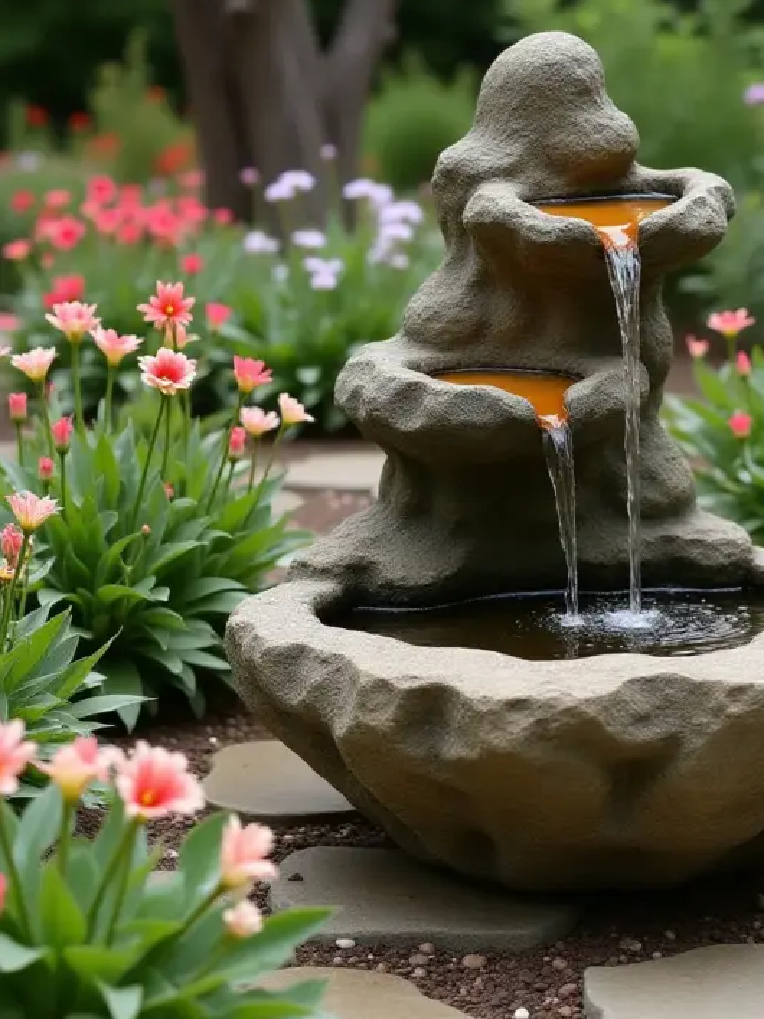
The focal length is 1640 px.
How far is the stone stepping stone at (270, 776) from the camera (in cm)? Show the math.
Opposite edges: (207, 801), (336, 790)
Physical size ≈ 30.5 cm
Size in pixels = sqrt((336 - 207)^2 + (801 - 790)^2) = 129 px
Distance from the camera = focal length * physical size / size in pixels = 1640 * 30.5 / 129 = 387.8 cm
